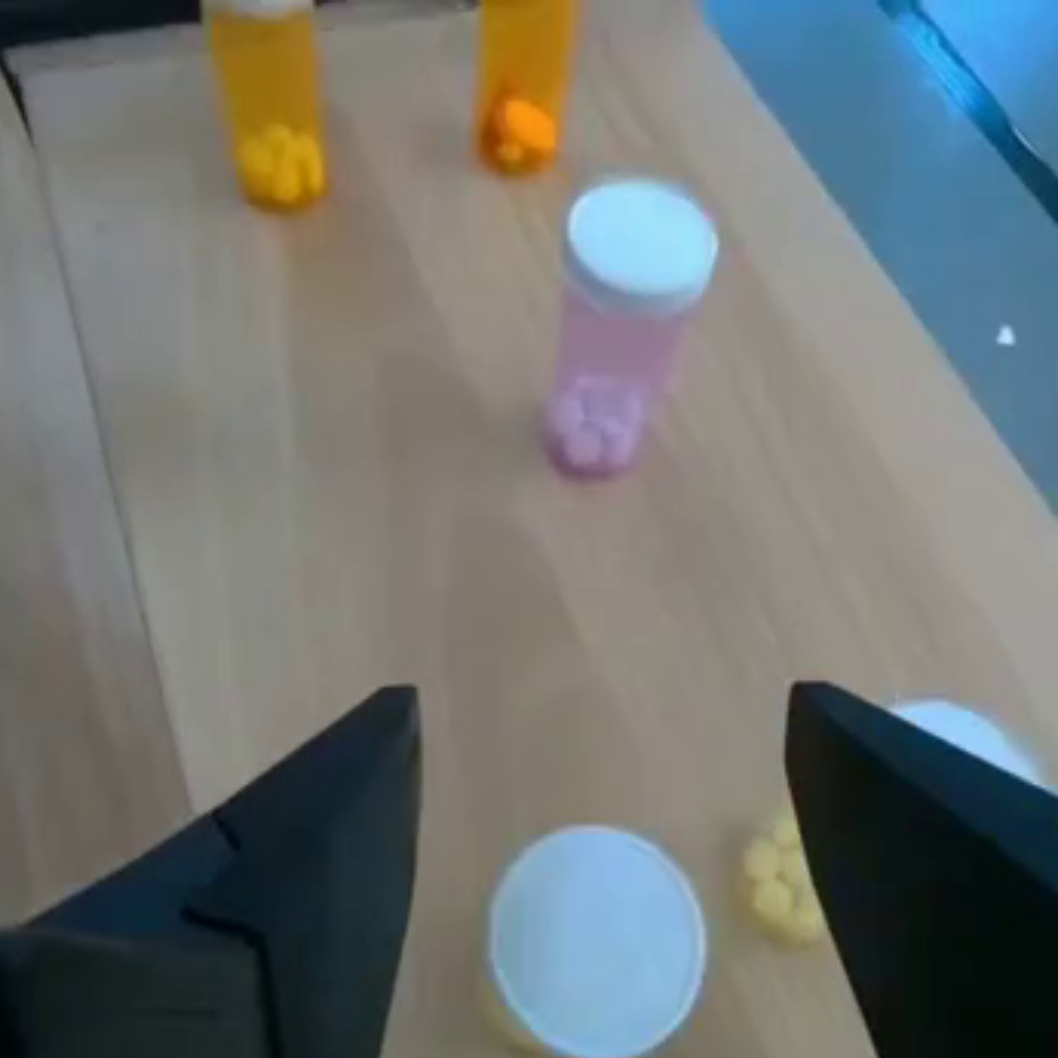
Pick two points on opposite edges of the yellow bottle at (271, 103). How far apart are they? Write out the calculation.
Real size ≈ 2.4 cm
Edge pixels: (221, 109), (319, 99)
Size in the image = √((319 - 221)² + (109 - 99)²) = 99 px
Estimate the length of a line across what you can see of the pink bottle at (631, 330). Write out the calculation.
Real size ≈ 2.2 cm
Edge pixels: (561, 322), (680, 337)
Size in the image = √((680 - 561)² + (337 - 322)²) = 120 px
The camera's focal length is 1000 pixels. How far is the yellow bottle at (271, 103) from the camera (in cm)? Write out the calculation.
Depth = focal length × real size / size in the image = 1000 × 2.4 / 99 = 24.2 cm
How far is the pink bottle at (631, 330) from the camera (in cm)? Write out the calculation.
Depth = focal length × real size / size in the image = 1000 × 2.2 / 120 = 18.3 cm
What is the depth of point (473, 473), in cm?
21.8
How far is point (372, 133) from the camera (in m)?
0.266
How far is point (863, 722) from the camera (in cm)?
9.4
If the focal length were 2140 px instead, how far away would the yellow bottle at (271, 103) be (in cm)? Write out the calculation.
Depth = focal length × real size / size in the image = 2140 × 2.4 / 99 = 51.9 cm
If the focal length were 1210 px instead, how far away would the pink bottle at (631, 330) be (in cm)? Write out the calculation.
Depth = focal length × real size / size in the image = 1210 × 2.2 / 120 = 22.2 cm
